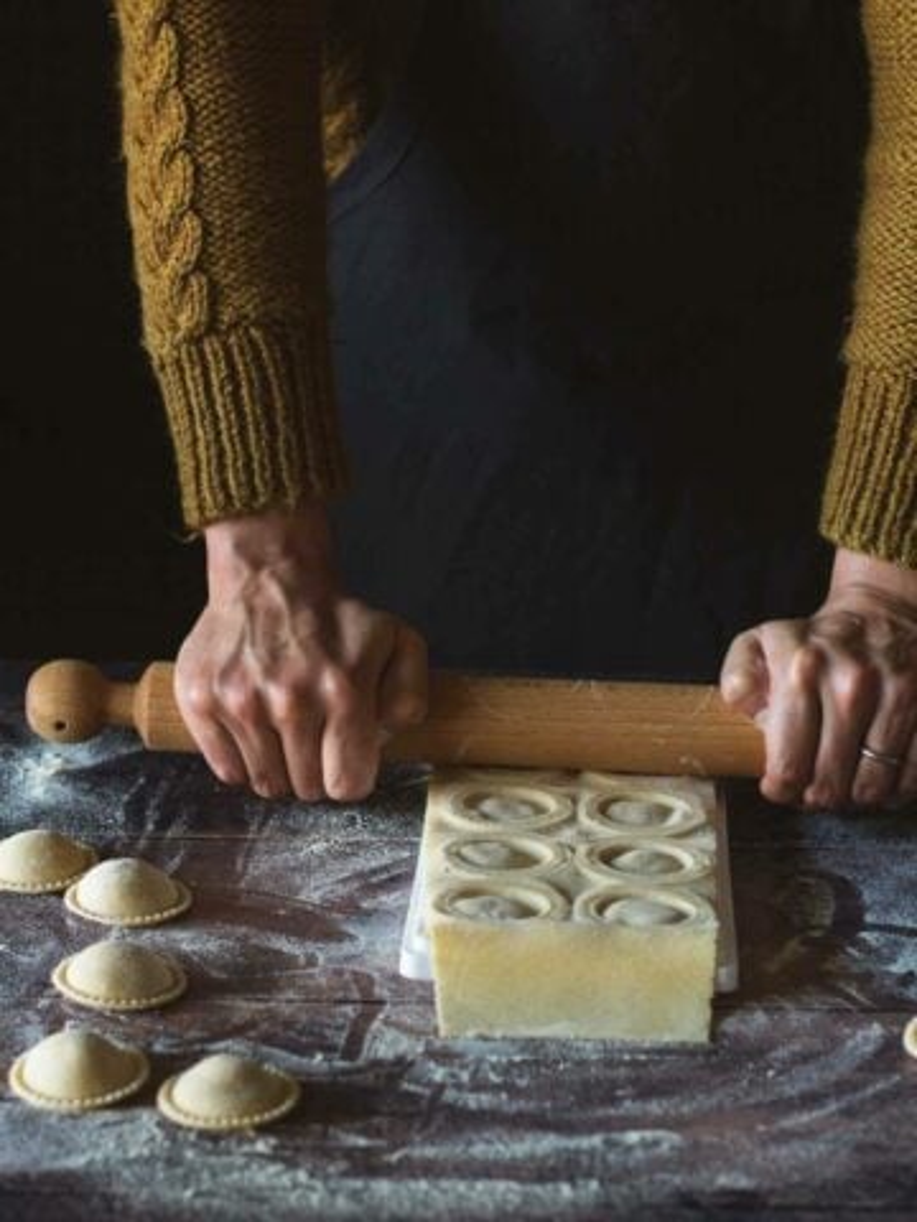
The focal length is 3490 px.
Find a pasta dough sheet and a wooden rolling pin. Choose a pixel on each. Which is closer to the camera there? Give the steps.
Pasta dough sheet: pixel (571, 905), depth ≈ 157.6 cm
Wooden rolling pin: pixel (459, 721), depth ≈ 174.2 cm
Depths: 157.6 < 174.2
Closer to the camera: pasta dough sheet
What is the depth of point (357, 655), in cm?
171.3
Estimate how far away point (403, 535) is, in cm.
208.4
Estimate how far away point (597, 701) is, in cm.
174.6
